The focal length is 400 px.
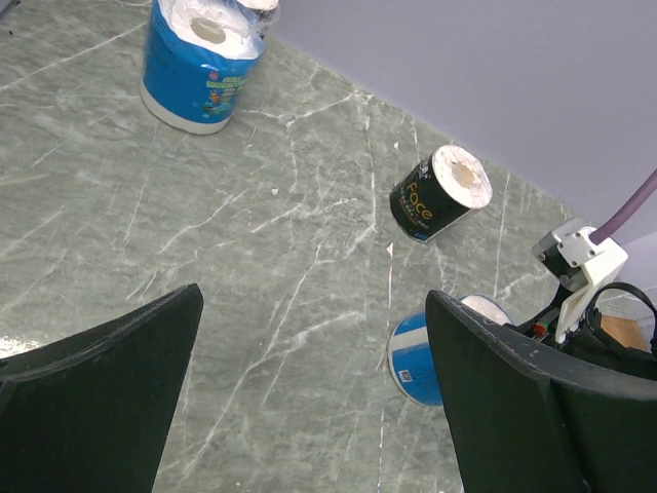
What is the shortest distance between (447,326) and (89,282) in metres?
0.342

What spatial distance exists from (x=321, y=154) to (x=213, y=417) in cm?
36.0

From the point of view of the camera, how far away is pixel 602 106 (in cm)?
64.8

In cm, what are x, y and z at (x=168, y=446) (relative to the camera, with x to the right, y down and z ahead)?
(-13.4, 16.7, 33.7)

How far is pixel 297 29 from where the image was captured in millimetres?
604

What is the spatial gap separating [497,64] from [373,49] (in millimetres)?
192

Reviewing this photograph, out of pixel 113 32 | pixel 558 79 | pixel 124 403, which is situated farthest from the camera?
pixel 558 79

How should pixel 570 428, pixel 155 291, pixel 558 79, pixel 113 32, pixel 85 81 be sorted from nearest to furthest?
1. pixel 570 428
2. pixel 155 291
3. pixel 85 81
4. pixel 113 32
5. pixel 558 79

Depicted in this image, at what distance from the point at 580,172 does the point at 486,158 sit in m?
0.189

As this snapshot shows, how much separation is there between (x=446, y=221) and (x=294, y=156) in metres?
0.220

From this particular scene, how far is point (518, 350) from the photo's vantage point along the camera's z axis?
0.287 ft

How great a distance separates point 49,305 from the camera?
33.6 centimetres

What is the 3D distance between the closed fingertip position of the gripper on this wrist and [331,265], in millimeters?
345

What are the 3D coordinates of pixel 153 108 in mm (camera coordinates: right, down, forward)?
(-194, -157, 446)

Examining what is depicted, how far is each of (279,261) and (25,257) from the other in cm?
23.8

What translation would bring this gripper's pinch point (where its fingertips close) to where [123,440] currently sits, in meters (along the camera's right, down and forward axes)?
(-0.044, 0.029, -0.052)

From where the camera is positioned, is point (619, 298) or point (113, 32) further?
point (619, 298)

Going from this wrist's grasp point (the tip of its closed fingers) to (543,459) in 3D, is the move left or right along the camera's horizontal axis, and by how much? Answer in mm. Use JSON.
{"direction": "right", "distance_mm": 43}

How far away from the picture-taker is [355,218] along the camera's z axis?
543 millimetres

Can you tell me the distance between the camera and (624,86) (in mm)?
615

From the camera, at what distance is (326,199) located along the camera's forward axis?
0.532m

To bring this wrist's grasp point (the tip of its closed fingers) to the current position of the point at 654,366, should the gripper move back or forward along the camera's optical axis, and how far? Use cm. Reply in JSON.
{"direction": "forward", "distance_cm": 10.9}

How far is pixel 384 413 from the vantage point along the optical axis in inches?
17.66

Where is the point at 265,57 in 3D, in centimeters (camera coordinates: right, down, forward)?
(-9.0, -28.1, 58.4)

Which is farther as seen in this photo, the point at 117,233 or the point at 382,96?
the point at 382,96

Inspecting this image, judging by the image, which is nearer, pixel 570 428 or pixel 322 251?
pixel 570 428

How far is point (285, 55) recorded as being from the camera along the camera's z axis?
60.8cm
